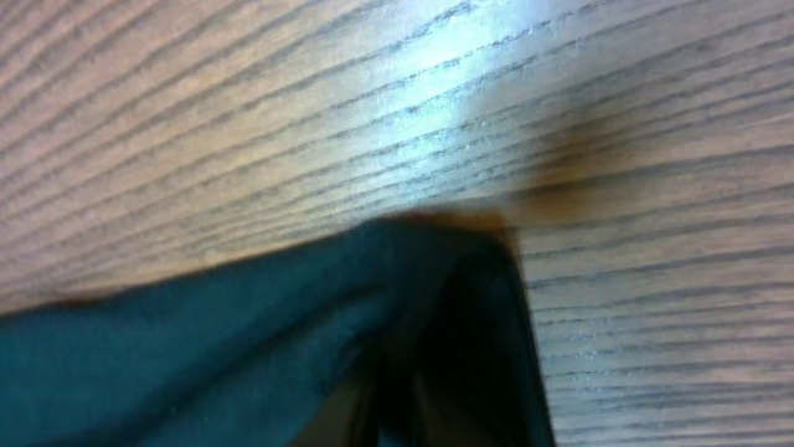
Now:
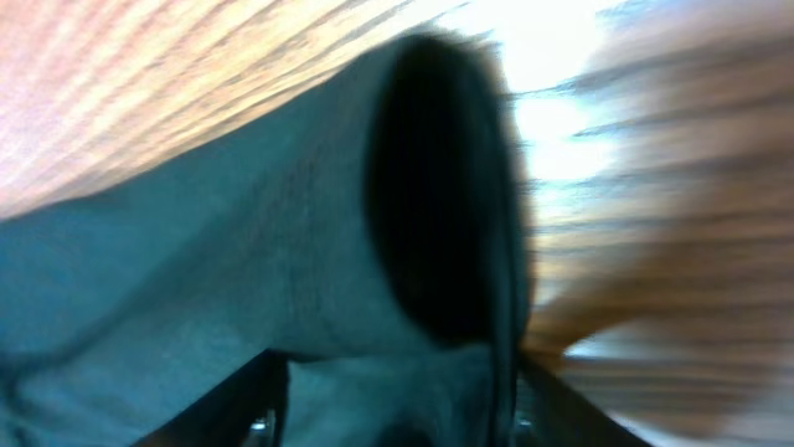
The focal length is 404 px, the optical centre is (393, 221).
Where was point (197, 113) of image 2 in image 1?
[177, 231]
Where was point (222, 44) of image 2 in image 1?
[205, 185]
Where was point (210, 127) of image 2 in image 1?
[188, 242]
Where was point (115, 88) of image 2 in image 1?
[90, 205]
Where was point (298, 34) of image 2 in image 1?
[270, 187]
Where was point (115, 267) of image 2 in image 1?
[76, 357]
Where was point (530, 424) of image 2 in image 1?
on the gripper
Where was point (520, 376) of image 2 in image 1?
on the gripper
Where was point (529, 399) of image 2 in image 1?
on the gripper
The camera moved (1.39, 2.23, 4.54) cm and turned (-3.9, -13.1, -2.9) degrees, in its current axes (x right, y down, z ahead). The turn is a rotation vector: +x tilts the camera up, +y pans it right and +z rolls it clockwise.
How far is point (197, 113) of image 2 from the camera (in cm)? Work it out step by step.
Match in image 1: (177, 231)
Lens distortion: small
Without the rotation = (177, 231) rotated by (3.9, 13.1, 2.9) degrees = (285, 196)
Parallax in x = 285 - 197 = 88 px
Pixels from centre = 285 - 393 = -108 px
Depth = (focal length * move right - pixels from centre * move ahead) / parallax = (404 * 1.39 - (-108) * 4.54) / 88 = (561.56 - (-490.32)) / 88 = 1051.88 / 88 = 12.0 cm
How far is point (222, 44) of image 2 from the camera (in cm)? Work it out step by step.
Match in image 1: (205, 185)
Lens distortion: small
Without the rotation = (205, 185) rotated by (3.9, 13.1, 2.9) degrees = (310, 154)
Parallax in y = 154 - 44 = 110 px
Pixels from centre = 154 - 221 = -67 px
Depth = (focal length * move down - pixels from centre * move ahead) / parallax = (404 * 2.23 - (-67) * 4.54) / 110 = (900.92 - (-304.18)) / 110 = 1205.1 / 110 = 11.0 cm
